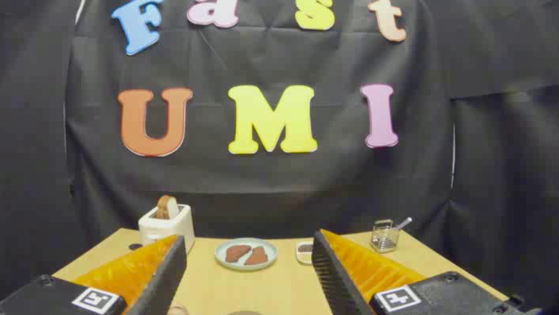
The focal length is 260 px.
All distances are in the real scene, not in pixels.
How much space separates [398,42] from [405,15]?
212mm

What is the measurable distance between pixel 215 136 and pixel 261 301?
2.201 feet

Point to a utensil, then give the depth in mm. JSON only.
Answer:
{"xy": [385, 235], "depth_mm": 783}

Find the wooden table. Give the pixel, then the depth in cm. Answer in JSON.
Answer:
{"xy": [279, 301], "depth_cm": 53.0}

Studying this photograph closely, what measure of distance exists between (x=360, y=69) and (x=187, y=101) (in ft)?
2.405

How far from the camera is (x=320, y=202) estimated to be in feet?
3.310

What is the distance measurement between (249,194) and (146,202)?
408 millimetres

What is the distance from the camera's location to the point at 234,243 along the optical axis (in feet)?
2.620

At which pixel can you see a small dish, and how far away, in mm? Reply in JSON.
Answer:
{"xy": [304, 251], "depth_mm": 786}

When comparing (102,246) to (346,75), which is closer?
(102,246)

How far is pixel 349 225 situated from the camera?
1.038 m

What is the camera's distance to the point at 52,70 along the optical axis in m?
0.692

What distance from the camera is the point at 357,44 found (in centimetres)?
100.6

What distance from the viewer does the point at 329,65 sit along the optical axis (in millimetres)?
1004

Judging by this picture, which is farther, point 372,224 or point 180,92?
point 372,224

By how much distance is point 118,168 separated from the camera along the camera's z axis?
35.11 inches

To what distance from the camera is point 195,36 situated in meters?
0.919

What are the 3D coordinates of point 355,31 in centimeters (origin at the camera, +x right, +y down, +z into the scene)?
(36.1, -63.1, 100.4)

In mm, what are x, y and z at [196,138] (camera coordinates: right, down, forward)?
(-308, -82, 939)
